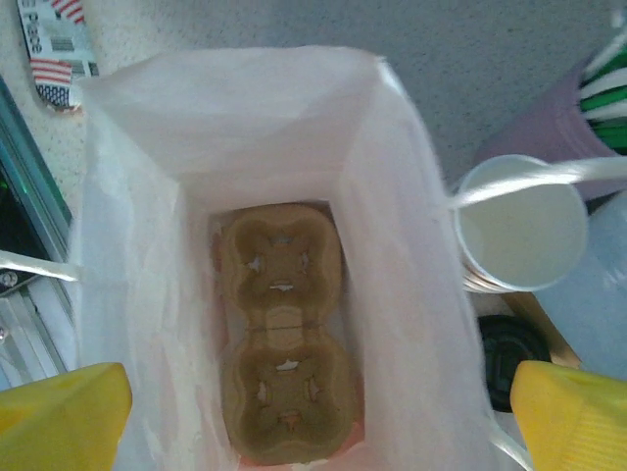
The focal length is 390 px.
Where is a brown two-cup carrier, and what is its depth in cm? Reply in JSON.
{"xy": [284, 382], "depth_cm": 35.2}
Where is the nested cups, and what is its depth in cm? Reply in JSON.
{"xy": [519, 236], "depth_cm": 26.1}
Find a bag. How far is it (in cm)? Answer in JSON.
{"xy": [236, 109], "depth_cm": 16.4}
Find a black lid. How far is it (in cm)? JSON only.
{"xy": [508, 348], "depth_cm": 35.5}
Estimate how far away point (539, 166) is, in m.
0.249
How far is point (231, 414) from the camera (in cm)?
31.3
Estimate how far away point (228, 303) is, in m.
0.341
